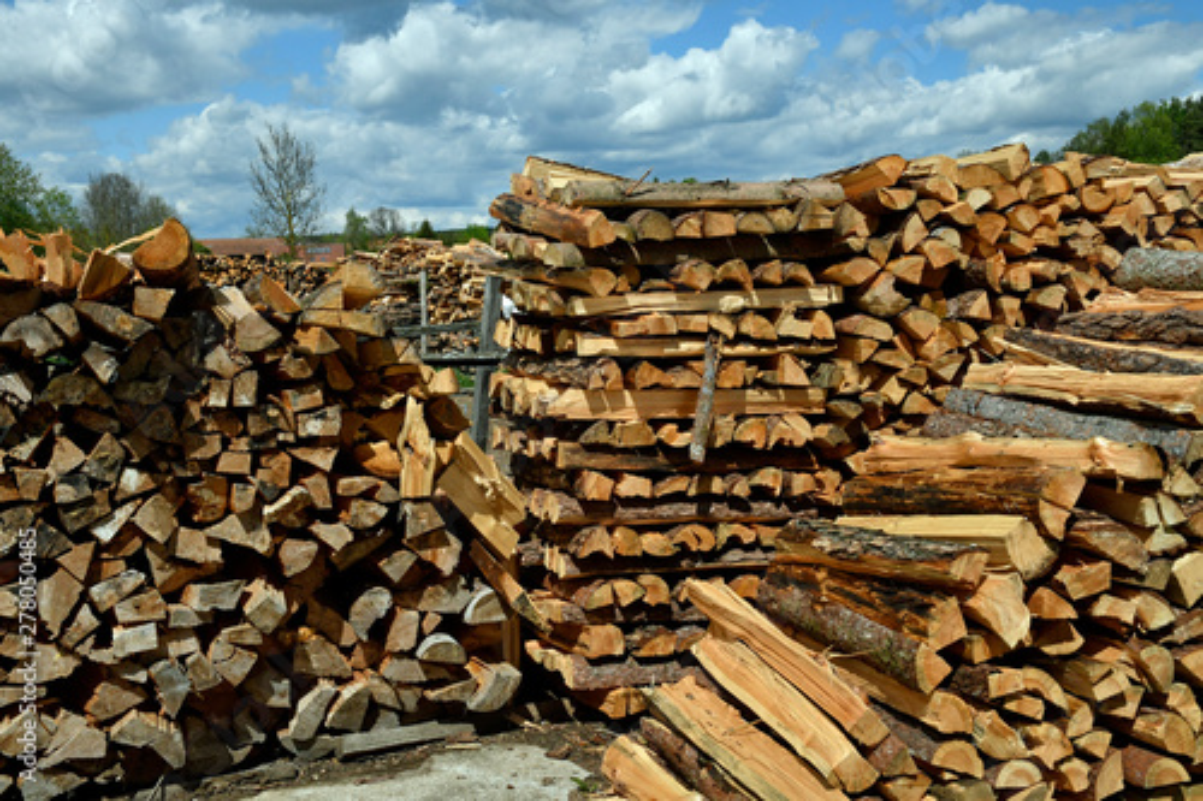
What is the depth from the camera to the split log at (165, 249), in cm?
420.7
